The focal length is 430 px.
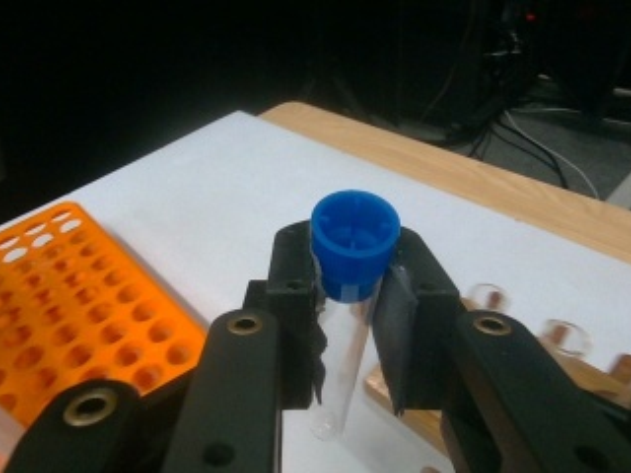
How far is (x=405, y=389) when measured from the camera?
0.079 meters

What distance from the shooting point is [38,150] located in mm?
947

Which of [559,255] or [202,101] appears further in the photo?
[202,101]

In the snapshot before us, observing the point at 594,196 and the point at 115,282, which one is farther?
the point at 594,196

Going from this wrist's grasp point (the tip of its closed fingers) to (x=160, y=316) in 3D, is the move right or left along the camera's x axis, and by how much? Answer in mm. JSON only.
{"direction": "left", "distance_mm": 102}

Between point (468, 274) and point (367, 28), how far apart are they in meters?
1.349

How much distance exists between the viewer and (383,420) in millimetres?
253

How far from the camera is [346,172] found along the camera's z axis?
459mm

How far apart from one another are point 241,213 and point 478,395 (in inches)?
14.80

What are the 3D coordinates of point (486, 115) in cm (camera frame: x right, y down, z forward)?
(66.0, -47.0, 167.8)

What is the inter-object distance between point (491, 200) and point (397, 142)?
149 millimetres

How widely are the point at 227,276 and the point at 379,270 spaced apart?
0.292 m

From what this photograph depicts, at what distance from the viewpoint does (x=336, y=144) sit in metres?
0.545

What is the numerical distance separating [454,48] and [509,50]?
0.415 m

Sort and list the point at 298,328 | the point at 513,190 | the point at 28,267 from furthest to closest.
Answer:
1. the point at 513,190
2. the point at 28,267
3. the point at 298,328

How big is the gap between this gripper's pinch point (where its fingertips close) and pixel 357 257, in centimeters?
4.1

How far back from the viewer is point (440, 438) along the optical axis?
0.750ft

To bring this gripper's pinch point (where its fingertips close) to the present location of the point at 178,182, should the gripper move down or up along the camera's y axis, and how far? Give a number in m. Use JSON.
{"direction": "up", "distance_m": 0.067}

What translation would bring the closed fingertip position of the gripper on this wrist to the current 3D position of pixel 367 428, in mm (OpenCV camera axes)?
(25, 106, 138)

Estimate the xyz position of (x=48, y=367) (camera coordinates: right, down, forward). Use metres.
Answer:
(-0.155, 0.076, 0.242)

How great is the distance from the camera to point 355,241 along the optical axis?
3.25 inches

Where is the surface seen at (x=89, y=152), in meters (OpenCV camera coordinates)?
(-0.567, -0.210, 1.052)

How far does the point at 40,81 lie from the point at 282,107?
62.1cm

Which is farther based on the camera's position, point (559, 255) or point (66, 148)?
point (66, 148)

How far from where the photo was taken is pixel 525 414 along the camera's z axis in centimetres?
4.9

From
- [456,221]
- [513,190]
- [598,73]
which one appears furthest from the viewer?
[598,73]

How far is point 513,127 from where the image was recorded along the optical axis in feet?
5.708
